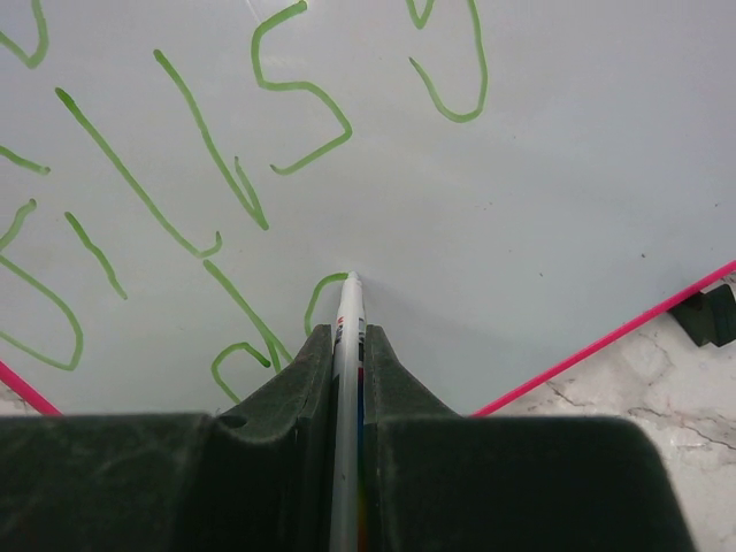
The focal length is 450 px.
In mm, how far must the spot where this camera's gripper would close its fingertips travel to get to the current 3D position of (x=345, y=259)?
47

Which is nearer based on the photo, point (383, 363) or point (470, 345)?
point (383, 363)

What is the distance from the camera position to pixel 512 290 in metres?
0.208

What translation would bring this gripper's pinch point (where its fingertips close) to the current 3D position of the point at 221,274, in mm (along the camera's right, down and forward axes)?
(-53, -21, 30)

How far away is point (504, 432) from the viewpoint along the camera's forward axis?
0.112ft

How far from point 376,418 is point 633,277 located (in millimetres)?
192

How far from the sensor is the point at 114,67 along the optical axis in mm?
147

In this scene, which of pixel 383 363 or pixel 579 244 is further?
pixel 579 244

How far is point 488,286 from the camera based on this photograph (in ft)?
0.674

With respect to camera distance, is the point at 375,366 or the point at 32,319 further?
the point at 32,319

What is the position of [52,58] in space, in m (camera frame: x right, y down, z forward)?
(-0.102, -0.070, 0.143)

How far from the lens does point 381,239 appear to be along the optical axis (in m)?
0.187

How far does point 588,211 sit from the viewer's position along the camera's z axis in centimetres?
20.0

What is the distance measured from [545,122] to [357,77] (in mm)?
78

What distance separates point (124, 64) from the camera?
14.7cm

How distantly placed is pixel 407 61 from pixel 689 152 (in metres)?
0.135

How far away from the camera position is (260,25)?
150 millimetres

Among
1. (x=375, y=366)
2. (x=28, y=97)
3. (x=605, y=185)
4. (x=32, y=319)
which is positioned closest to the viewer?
(x=375, y=366)

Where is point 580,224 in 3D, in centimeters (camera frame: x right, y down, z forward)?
(9.4, -2.4, 20.2)

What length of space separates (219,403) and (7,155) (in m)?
0.122

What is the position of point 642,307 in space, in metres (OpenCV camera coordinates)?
(0.138, 0.015, 0.228)

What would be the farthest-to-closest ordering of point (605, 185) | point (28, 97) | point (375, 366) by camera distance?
point (605, 185) > point (28, 97) > point (375, 366)

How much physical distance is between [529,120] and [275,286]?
0.123 m

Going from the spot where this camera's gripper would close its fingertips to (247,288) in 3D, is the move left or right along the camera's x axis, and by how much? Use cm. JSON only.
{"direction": "left", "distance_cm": 4.4}

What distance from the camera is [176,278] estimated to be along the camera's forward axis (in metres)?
0.176

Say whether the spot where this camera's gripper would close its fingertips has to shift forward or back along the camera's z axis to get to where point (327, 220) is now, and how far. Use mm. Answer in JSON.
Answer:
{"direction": "forward", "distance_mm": 30}

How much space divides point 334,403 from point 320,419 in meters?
0.017
